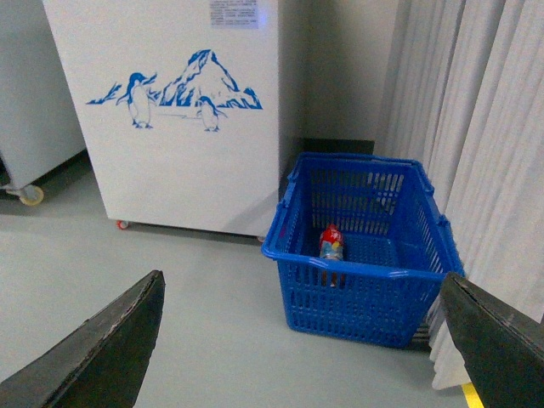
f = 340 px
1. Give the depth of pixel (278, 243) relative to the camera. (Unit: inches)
approx. 25.2 in
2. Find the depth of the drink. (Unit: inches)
approx. 34.2 in
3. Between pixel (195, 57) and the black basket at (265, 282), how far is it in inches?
not found
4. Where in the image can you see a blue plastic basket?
(357, 292)
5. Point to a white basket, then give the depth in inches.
not in frame
